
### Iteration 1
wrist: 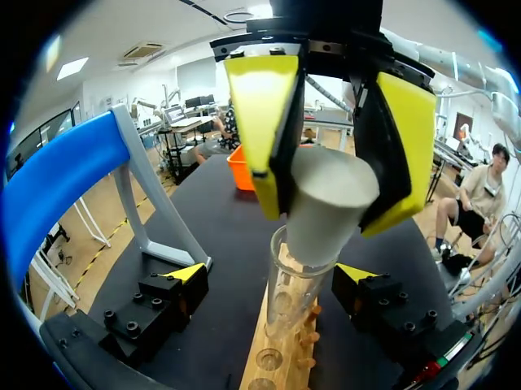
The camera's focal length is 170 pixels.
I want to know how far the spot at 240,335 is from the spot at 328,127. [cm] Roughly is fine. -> ~175 centimeters.
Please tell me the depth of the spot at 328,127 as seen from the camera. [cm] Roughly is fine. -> ~152 centimeters.

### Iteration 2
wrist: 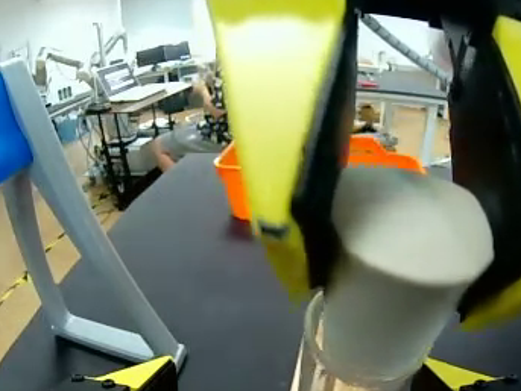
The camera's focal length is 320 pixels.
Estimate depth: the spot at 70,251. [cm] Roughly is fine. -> ~177 centimeters.
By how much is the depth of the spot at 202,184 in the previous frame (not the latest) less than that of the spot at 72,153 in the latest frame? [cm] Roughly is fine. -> 310 centimeters.
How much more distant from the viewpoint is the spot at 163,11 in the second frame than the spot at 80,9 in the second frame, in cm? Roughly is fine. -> ~70 centimeters.
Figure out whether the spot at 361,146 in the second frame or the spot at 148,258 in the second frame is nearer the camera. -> The spot at 148,258 in the second frame.
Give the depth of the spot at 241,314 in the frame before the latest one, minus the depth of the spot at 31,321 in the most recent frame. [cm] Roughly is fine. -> -10 centimeters.
